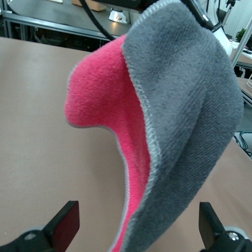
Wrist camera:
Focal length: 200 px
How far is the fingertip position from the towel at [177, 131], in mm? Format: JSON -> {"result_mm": 78}
